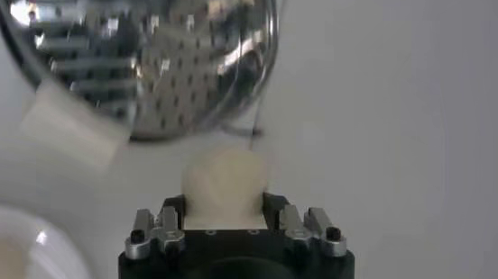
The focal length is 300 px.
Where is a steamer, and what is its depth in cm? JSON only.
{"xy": [137, 45], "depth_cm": 34.8}
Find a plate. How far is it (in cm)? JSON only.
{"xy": [56, 252], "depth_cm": 38.4}
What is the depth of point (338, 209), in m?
0.533
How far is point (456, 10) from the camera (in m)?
0.720
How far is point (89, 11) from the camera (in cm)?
32.2
